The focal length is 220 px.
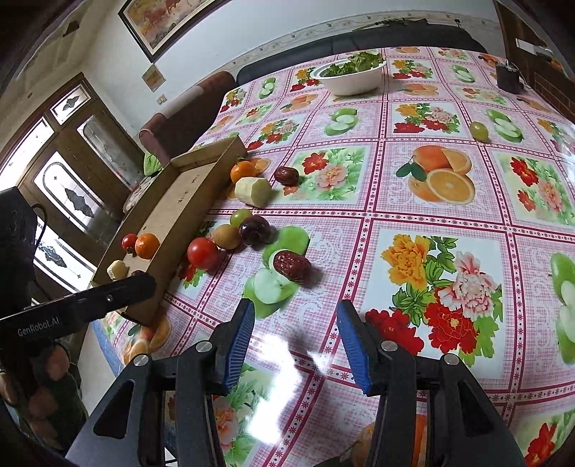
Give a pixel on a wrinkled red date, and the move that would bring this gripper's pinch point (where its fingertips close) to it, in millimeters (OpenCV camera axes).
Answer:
(292, 266), offset (-2, -24, 20)

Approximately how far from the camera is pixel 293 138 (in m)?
0.304

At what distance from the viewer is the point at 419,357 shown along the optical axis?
0.070 m

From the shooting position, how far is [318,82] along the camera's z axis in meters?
0.408

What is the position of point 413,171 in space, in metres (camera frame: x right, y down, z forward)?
(0.113, -0.071, 0.178)

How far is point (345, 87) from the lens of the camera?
305 mm

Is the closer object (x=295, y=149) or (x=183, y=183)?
(x=295, y=149)

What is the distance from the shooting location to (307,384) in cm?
11.4

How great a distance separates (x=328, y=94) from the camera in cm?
37.2

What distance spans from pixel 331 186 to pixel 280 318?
0.436 ft

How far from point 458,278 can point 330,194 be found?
0.445ft

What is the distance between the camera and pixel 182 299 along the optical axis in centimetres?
20.1

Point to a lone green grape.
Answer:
(479, 130)

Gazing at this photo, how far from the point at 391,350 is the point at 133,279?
0.510ft

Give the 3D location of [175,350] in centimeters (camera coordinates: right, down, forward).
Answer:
(-10.6, 9.3, 16.4)

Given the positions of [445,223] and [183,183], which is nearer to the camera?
[445,223]

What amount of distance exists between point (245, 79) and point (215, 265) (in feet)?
5.710

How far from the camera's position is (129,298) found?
11.5 centimetres

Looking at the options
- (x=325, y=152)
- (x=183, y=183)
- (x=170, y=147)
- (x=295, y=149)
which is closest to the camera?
(x=325, y=152)
